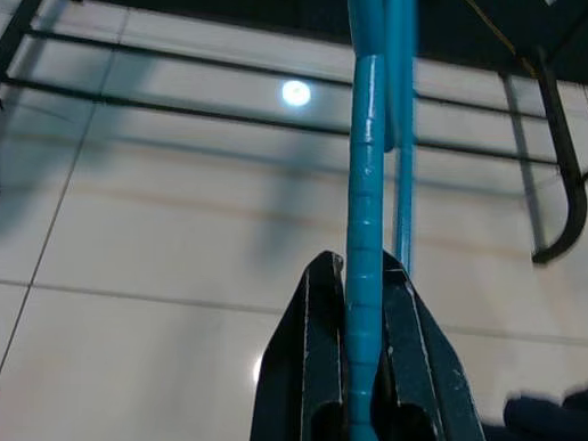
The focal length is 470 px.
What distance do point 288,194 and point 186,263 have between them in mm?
226

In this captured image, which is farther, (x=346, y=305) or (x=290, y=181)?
(x=290, y=181)

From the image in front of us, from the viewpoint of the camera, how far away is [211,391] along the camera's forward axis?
71.2 cm

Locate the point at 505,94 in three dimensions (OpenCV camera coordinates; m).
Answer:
(0.513, -0.307, 1.080)

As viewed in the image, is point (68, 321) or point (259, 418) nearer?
point (259, 418)

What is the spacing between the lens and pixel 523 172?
980 mm

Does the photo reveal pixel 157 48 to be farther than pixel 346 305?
Yes

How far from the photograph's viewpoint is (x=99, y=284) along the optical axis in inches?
29.72

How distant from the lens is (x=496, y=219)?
915mm

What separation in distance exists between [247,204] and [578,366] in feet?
2.177

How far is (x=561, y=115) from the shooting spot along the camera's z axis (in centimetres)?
87.0

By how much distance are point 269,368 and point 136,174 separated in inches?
32.50

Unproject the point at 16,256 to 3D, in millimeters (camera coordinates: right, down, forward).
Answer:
(-442, 58, 755)

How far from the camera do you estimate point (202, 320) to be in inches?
29.64

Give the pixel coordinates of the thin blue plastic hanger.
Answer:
(362, 277)

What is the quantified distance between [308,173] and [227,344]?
0.351m

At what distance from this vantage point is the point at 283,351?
7.7 centimetres

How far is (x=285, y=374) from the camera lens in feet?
0.238
